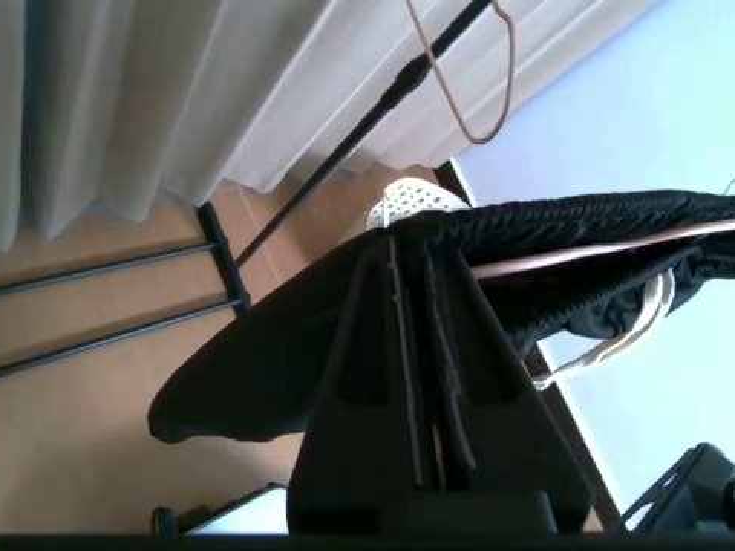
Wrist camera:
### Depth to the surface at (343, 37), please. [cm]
Its depth is about 96.8 cm.

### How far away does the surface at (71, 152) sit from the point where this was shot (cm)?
It's 85.6 cm away.

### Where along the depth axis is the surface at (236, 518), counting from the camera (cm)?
Depth: 86.4 cm.

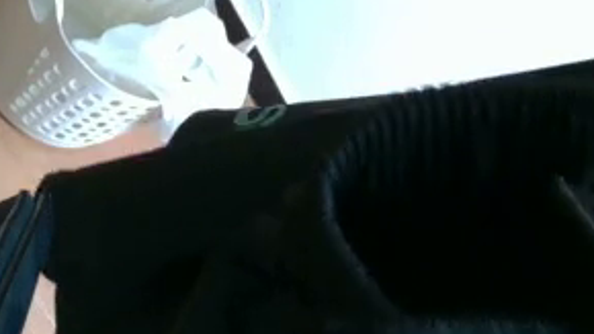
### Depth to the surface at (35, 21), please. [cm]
Its depth is about 108.7 cm.

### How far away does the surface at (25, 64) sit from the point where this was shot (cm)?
It's 114.7 cm away.

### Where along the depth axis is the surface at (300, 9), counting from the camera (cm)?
Depth: 157.8 cm.

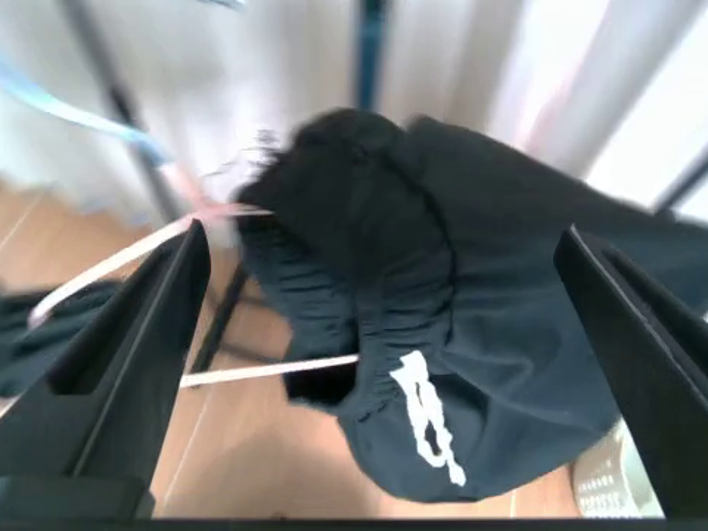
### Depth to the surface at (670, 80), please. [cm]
Its depth is about 61.6 cm.

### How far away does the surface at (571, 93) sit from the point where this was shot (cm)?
It's 67.0 cm away.

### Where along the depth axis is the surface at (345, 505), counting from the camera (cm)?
Depth: 115.3 cm.

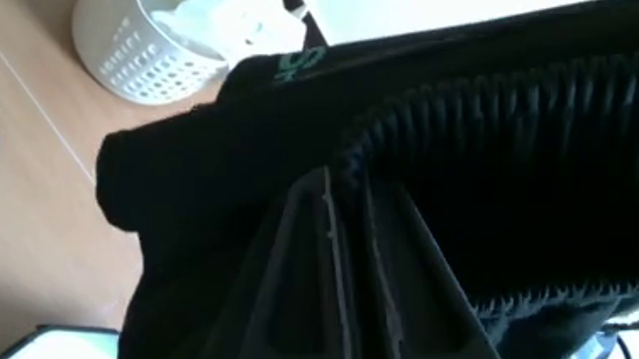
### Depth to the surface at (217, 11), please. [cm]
Its depth is about 111.8 cm.

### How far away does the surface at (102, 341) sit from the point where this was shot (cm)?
It's 80.8 cm away.

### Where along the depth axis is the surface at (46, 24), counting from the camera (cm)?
Depth: 121.5 cm.

